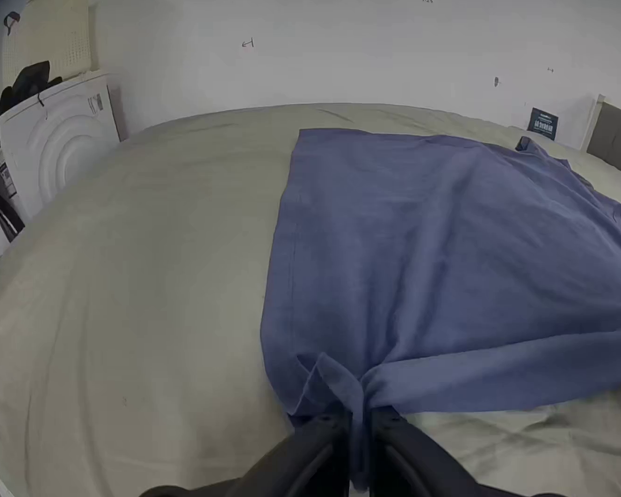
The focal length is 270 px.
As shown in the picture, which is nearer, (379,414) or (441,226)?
(379,414)

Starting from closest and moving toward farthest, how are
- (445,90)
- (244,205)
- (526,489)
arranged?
(526,489)
(244,205)
(445,90)

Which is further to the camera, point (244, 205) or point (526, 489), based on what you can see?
point (244, 205)

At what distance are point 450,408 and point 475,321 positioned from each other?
63 millimetres

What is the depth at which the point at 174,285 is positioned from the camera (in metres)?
0.196

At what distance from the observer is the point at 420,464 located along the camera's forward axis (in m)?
0.050

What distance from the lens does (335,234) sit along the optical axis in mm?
217

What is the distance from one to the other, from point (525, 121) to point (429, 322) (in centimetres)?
129.5

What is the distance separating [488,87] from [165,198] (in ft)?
3.895

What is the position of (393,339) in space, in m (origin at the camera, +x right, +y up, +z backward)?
(0.047, -0.052, -0.141)

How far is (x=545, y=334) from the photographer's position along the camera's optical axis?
12.4cm

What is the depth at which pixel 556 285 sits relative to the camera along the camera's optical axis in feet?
0.497

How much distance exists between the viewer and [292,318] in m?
0.163

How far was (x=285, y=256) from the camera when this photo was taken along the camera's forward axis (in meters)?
0.207

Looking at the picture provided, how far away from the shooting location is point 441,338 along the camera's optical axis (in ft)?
0.451

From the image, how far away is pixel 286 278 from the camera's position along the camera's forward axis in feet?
0.621

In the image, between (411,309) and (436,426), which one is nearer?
(436,426)

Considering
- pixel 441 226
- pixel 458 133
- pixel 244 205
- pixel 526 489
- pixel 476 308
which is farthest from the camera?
pixel 458 133

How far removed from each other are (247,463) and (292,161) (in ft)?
1.100

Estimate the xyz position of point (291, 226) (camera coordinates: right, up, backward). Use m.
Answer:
(-0.017, 0.020, -0.237)

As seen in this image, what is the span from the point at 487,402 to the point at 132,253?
316 millimetres

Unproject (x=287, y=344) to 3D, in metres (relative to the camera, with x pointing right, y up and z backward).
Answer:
(-0.015, -0.055, -0.148)

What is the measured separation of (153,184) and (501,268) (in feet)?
1.472
